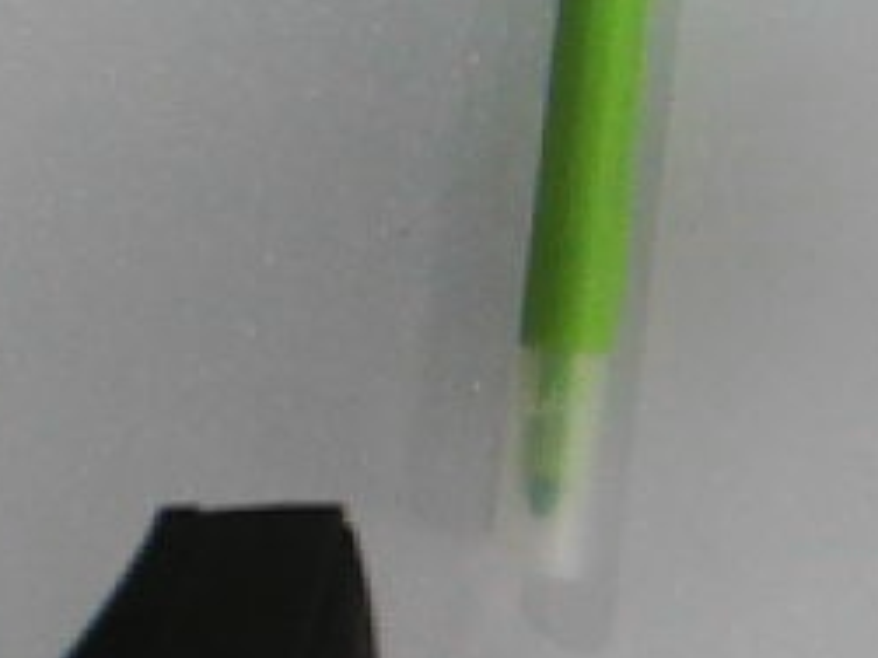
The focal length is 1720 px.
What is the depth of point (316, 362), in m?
0.289
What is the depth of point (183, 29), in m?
0.300
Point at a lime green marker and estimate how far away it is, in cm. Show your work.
Location: (585, 194)
Edges: (540, 169), (631, 178)
Span in pixels = sqrt((631 - 540)**2 + (178 - 169)**2) = 91 px
Actual span ~ 1.5 cm
Depth = focal length * actual span / span in pixels = 1720 * 1.5 / 91 = 28.4 cm
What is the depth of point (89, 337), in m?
0.290
